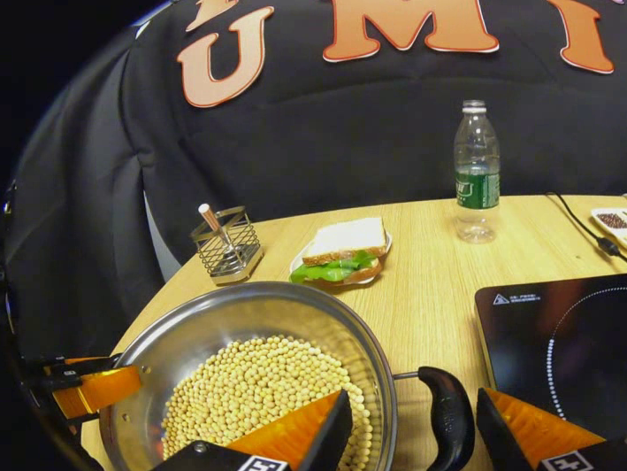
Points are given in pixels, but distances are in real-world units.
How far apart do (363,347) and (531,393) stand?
0.112 meters

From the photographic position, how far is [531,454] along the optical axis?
4.3 centimetres

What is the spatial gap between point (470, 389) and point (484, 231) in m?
0.265

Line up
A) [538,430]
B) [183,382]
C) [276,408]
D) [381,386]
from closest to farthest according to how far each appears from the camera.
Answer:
[538,430], [381,386], [276,408], [183,382]

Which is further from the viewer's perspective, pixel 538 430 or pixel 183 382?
pixel 183 382

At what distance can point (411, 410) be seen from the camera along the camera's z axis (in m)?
0.173

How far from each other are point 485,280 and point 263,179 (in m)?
0.590

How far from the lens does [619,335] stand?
0.096 metres

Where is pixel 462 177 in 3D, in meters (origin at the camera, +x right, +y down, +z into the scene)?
(0.188, -0.093, 0.328)

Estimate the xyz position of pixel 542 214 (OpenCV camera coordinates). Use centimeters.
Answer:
(39.2, -5.9, 37.5)

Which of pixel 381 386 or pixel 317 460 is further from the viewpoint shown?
pixel 381 386

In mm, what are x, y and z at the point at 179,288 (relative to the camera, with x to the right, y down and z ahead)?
(-302, 110, 554)

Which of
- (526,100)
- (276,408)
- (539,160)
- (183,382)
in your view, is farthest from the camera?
(539,160)

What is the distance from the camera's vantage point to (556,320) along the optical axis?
0.458 feet

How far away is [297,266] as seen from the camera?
0.429 metres

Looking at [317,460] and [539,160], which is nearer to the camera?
[317,460]

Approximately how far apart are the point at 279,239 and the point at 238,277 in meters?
0.157

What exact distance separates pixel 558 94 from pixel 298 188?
664 millimetres

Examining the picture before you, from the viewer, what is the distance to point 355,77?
1.675ft

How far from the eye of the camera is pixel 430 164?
56.4cm

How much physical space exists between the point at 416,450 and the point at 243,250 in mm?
425

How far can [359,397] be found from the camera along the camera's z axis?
0.165m

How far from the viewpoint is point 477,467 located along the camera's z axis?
101 millimetres
